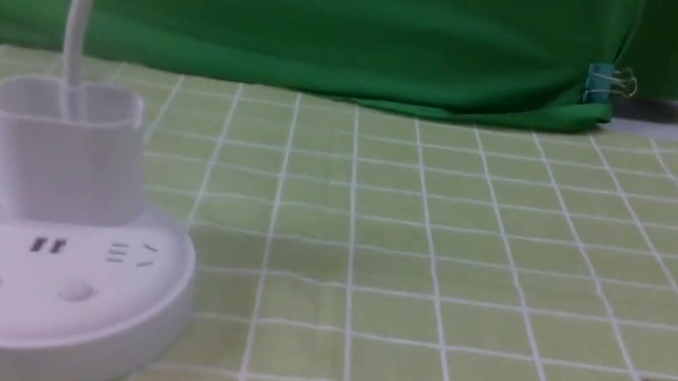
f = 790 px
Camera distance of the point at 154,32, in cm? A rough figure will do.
66
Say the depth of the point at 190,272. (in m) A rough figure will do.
0.38
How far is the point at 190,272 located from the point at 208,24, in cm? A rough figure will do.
33
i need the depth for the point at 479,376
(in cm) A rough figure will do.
38
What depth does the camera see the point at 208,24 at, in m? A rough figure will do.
0.65
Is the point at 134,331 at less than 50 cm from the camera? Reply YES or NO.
YES
